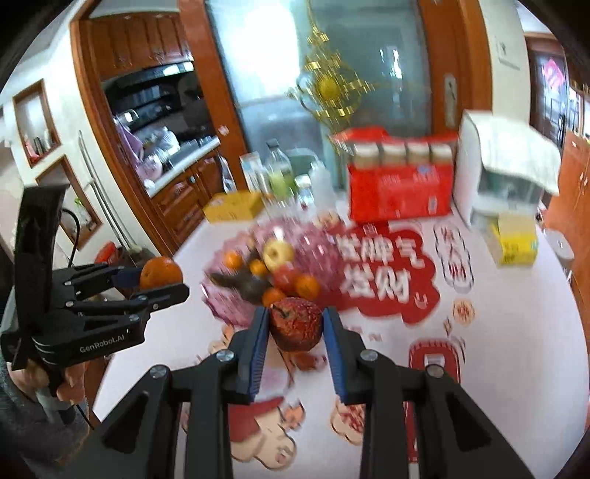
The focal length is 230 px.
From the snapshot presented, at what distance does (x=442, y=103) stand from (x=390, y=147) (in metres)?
0.259

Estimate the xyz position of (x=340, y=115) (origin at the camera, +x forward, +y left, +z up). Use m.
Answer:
(0.554, -0.128, 0.398)

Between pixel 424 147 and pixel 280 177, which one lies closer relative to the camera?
pixel 424 147

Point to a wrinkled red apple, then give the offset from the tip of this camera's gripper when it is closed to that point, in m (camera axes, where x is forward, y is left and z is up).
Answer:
[297, 323], offset (-0.023, 0.000, 0.002)

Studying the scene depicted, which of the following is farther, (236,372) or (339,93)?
(339,93)

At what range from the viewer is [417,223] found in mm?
522

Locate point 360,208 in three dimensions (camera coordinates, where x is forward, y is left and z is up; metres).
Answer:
(0.529, -0.159, 0.111)

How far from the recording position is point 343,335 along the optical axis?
0.289 feet

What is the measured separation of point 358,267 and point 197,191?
1.540 meters

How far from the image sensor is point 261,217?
0.672 m

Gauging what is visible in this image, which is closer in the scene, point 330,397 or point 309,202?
point 330,397

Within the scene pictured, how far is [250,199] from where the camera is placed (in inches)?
26.33

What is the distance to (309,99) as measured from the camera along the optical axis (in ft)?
1.792

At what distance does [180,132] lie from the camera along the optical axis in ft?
6.012

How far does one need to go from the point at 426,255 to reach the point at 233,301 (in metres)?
0.424

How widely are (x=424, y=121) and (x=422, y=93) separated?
0.279ft

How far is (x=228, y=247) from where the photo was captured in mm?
497

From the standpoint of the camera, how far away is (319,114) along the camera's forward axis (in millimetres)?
574
